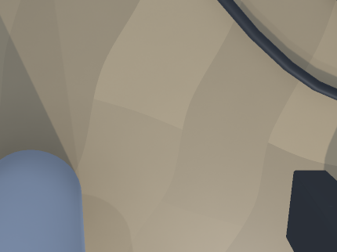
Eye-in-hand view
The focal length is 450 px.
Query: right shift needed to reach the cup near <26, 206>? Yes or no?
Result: no
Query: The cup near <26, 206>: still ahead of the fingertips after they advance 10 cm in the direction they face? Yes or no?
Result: no
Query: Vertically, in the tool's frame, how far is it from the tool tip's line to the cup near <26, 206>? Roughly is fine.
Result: 4 cm down
